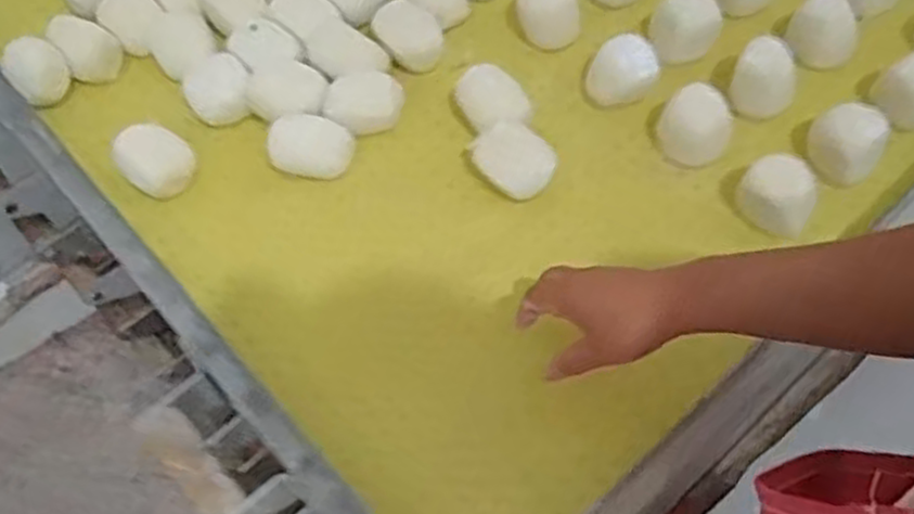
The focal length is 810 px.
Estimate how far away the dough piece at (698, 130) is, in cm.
73.5
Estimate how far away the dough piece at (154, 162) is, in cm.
73.9
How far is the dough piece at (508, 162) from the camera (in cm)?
73.1
